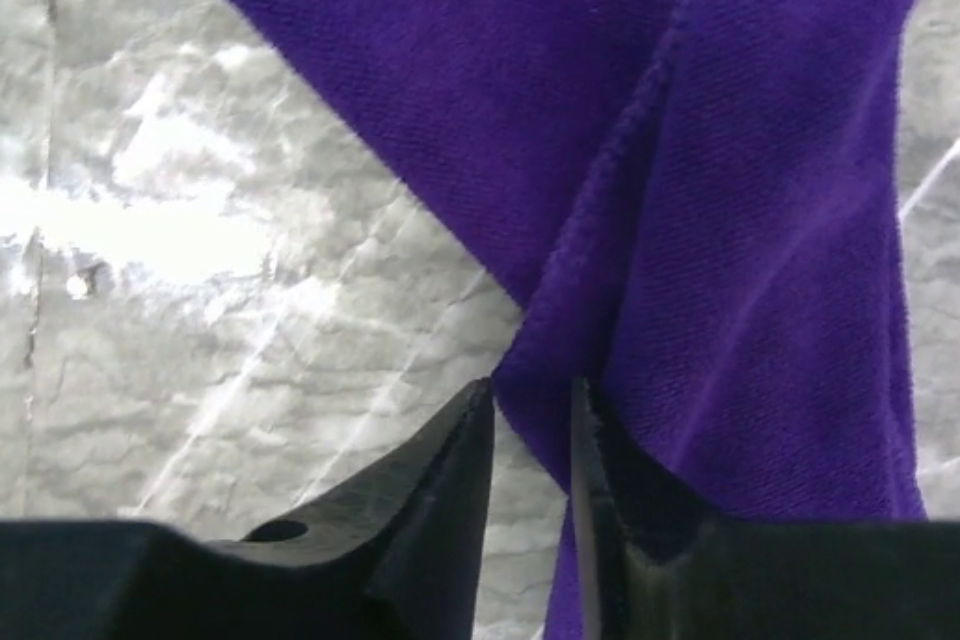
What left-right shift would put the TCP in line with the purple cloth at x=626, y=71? 19 mm right
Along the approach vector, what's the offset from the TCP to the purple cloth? About 46 mm
